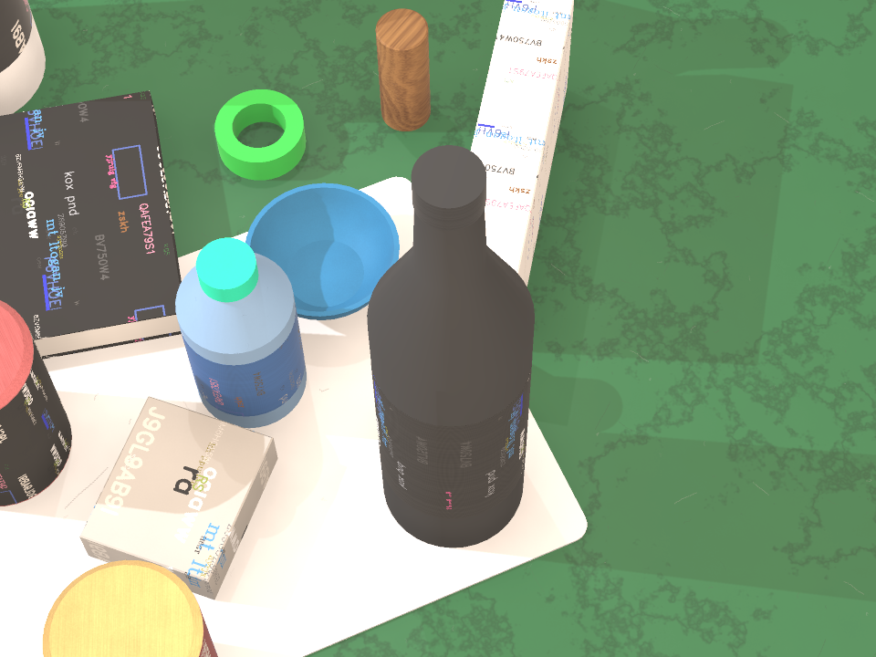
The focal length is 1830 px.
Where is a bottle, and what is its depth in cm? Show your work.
Position in the image: (451, 363)
Edges: (370, 346), (532, 346)
Size in pixels = 532 - 370 = 162 px
Real size: about 7.3 cm
Distance from the camera = focal length * real size / size in pixels = 1830 * 7.3 / 162 = 82.5 cm
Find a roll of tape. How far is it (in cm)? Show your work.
Position in the image: (255, 112)
Edges: (254, 89), (266, 179)
Size in pixels = sqrt((266 - 254)^2 + (179 - 89)^2) = 91 px
Real size: about 5.6 cm
Distance from the camera = focal length * real size / size in pixels = 1830 * 5.6 / 91 = 112.6 cm
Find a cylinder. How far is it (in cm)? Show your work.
Position in the image: (403, 68)
Edges: (379, 70), (429, 69)
Size in pixels = sqrt((429 - 379)^2 + (70 - 69)^2) = 50 px
Real size: about 2.9 cm
Distance from the camera = focal length * real size / size in pixels = 1830 * 2.9 / 50 = 106.1 cm
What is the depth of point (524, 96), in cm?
100.7
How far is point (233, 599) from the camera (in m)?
0.961
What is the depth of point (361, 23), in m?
1.143
